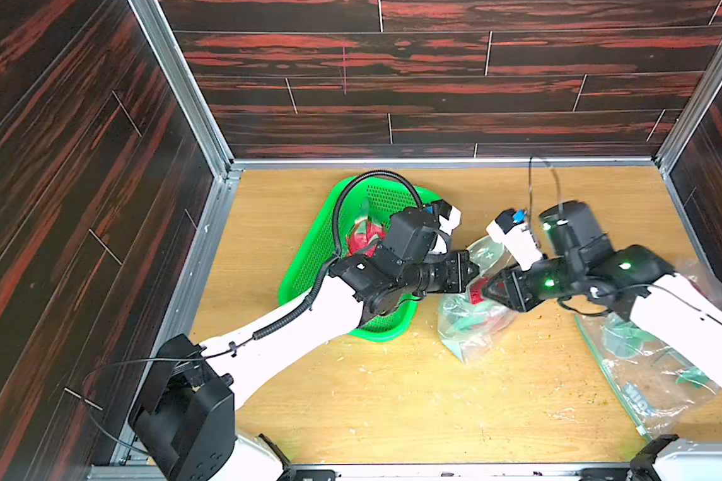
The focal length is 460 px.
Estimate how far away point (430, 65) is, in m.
1.018
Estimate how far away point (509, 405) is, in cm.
84.9
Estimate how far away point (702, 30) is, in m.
0.968
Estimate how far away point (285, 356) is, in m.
0.491
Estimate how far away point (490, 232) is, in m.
0.715
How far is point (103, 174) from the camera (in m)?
0.815
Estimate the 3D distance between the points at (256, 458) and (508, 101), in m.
0.876
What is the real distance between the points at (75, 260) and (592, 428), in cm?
91.6
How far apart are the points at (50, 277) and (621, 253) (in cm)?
81.6
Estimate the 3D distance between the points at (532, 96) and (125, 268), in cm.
93.1
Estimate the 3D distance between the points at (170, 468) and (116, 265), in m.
0.557
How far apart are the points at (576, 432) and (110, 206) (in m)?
0.924
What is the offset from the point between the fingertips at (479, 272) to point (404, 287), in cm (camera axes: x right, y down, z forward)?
-12.2, -0.2, -17.1
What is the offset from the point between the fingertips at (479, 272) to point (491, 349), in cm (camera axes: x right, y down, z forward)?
3.9, 16.9, 12.2
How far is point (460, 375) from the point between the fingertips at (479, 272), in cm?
23.2
